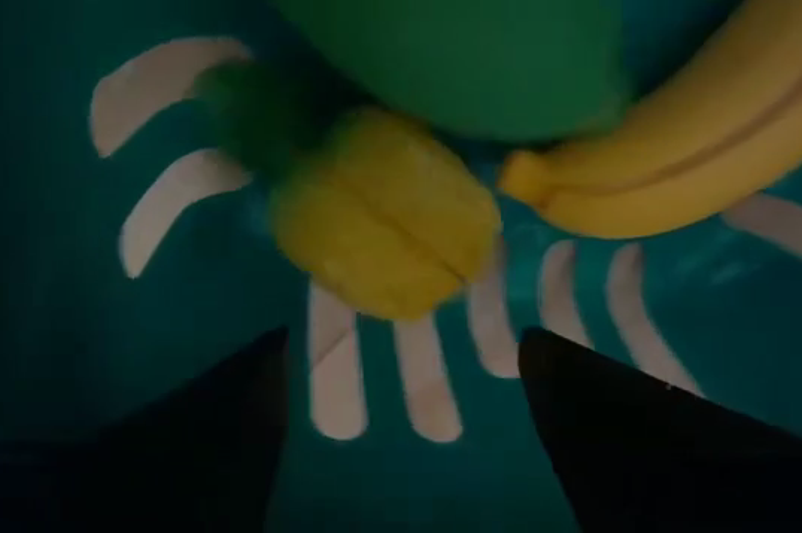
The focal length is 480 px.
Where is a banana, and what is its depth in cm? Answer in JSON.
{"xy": [737, 121], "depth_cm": 11.1}
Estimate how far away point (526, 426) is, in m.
0.13
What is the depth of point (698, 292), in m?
0.16
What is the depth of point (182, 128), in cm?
10.6
